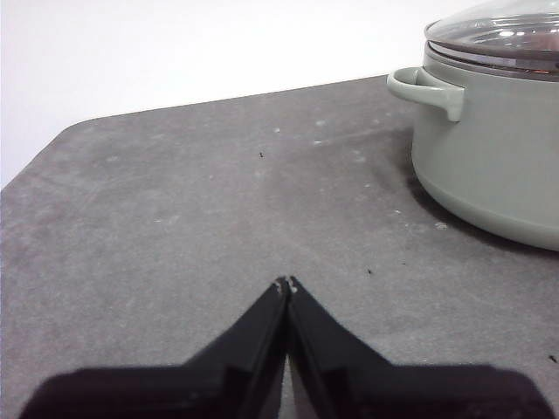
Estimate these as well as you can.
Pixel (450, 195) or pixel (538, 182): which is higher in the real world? It's pixel (538, 182).
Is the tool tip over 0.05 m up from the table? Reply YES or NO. YES
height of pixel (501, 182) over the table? It's 0.064 m up.
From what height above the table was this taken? The camera is at 0.219 m.
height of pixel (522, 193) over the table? It's 0.061 m up.
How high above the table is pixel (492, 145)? It's 0.089 m up.
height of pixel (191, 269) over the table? Its height is 0.000 m.
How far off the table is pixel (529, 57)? It's 0.147 m up.
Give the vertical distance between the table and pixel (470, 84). It's 0.127 m up.
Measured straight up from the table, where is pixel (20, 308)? Its height is 0.000 m.
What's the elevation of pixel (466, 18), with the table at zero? Its height is 0.142 m.
